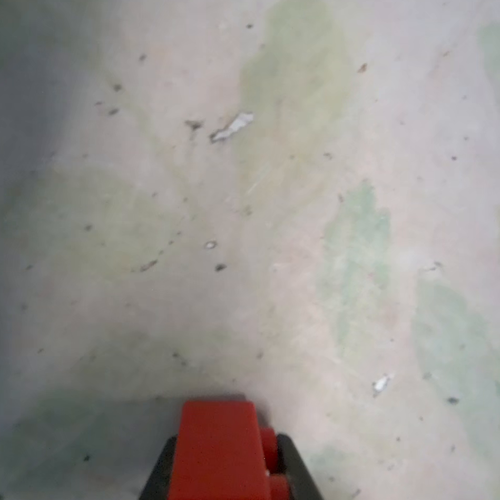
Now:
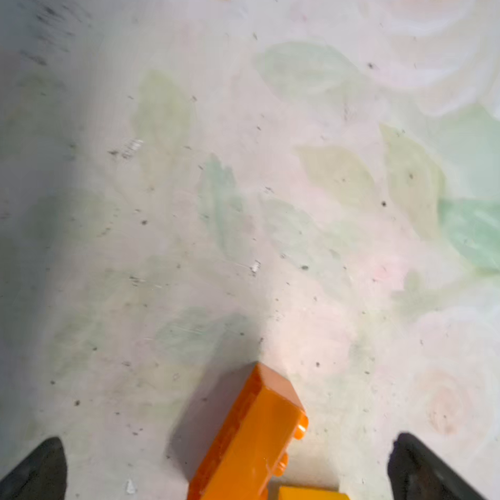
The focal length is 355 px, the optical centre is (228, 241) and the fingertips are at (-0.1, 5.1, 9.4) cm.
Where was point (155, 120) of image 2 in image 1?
[284, 87]
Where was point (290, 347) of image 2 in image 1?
out of view
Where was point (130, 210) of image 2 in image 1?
[201, 240]
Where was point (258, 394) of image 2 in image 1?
out of view
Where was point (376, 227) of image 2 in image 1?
out of view
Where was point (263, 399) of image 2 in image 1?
out of view
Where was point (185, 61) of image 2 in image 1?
out of view
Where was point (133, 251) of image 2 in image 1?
[188, 311]
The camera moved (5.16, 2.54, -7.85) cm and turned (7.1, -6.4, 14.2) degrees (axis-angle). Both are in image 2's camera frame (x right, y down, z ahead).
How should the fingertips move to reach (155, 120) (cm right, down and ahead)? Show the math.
In image 1: (284, 87)
Lens distortion: small
With the camera's turn undone = (284, 87) rotated by (-7.1, 6.4, -14.2) degrees = (288, 121)
Shift in x = 288 - 155 = 133 px
Pixels from centre = 288 - 228 = 60 px
Depth = (focal length × move right - pixels from centre × move ahead) / shift = (355 × 5.16 - 60 × (-7.85)) / 133 = (1831.8 - (-471)) / 133 = 2302.8 / 133 = 17.3 cm
Right of the camera ≈ -3.6 cm
Down from the camera ≈ -5.5 cm
Offset = (right, down, depth) - fingertips = (-3.6, -5.5, 17.3) - (-0.1, 5.1, 9.4) = (-3.5, -10.6, 7.9) cm
Between the fingers? no
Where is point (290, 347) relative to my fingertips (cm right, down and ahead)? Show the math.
In image 1: out of view, so can't triangulate
Depth by eye ≈ 17.0 cm
Right of the camera ≈ 3.0 cm
Down from the camera ≈ 4.7 cm
Offset = (right, down, depth) - fingertips = (3.0, 4.7, 17.0) - (-0.1, 5.1, 9.4) = (3.1, -0.4, 7.6) cm
Between the fingers? no
